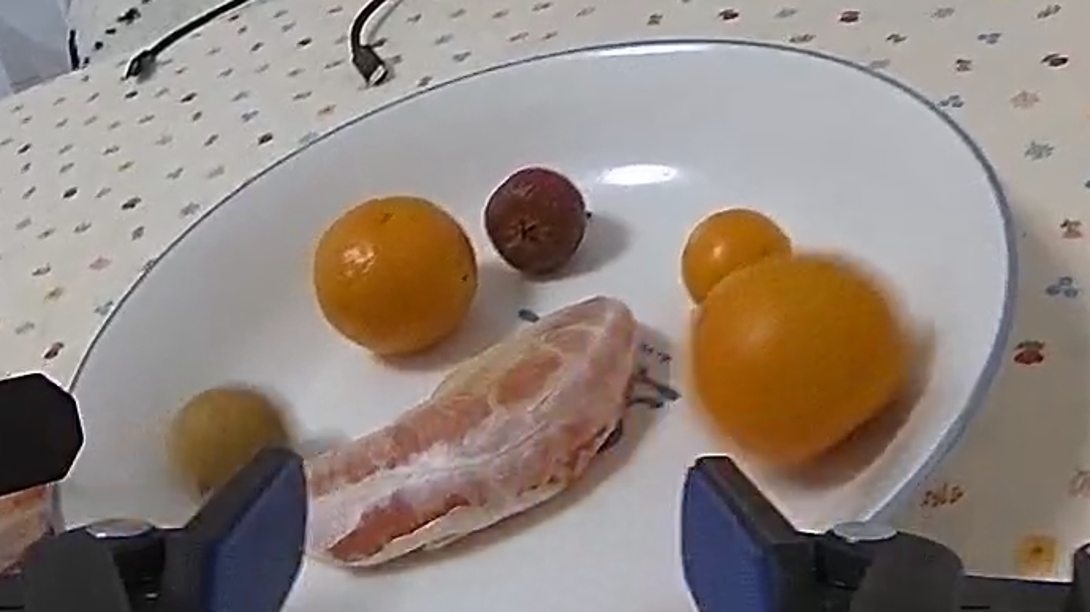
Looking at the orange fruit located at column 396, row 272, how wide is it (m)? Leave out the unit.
0.039
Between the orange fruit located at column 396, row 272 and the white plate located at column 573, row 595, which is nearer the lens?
white plate
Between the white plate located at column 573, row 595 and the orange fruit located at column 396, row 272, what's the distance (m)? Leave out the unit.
0.093
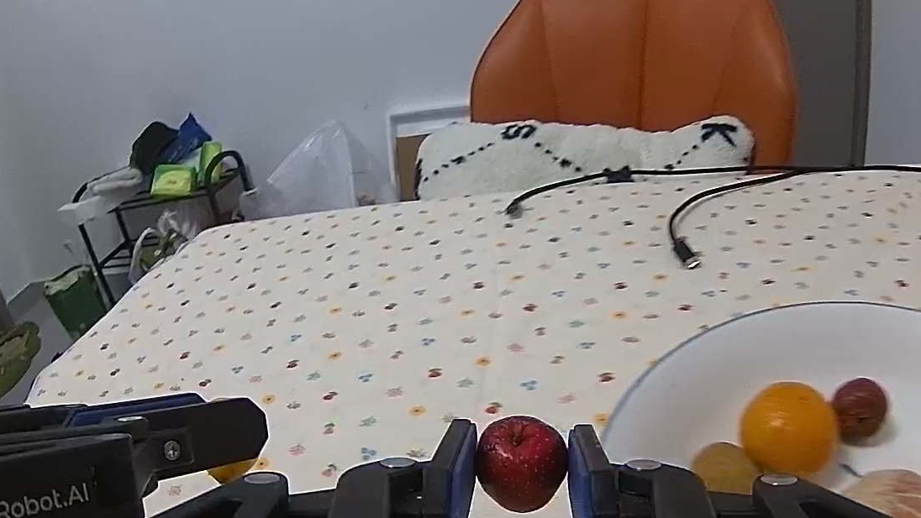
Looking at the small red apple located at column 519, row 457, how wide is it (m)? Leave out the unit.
0.020
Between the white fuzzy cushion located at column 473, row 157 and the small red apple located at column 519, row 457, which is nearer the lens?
small red apple
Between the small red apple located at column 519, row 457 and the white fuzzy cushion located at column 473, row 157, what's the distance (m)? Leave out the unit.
0.767
